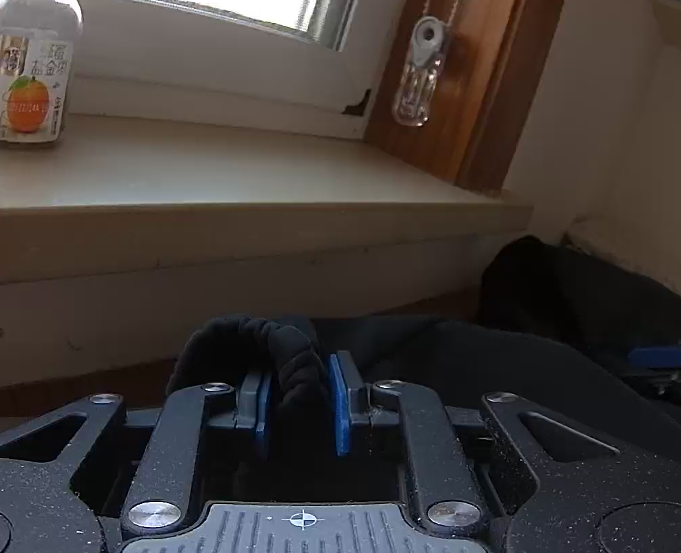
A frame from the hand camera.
Pixel (432,466) and pixel (344,256): how much farther off is the second one (cm)? Format: JSON -> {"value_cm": 27.8}
Compared with pixel (493,47), is pixel (53,63) farther from the camera? Format: JSON -> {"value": false}
Estimate the distance from the camera to pixel (24,95). Answer in cm. Format: JSON -> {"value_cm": 17.4}
Which is closer to the camera if you compare pixel (265,33) and pixel (72,443)? Format: JSON -> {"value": "pixel (72,443)"}
What's the spatial distance between pixel (432,466) and pixel (344,256) (cm)? Format: JSON -> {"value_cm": 28.1}
Can you estimate how far pixel (493,47) is from pixel (24,95) (cm)? Format: JSON -> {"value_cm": 32.3}
Please give distance of pixel (72,443) from pixel (265,33). Answer in cm. Format: JSON -> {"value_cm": 31.5}
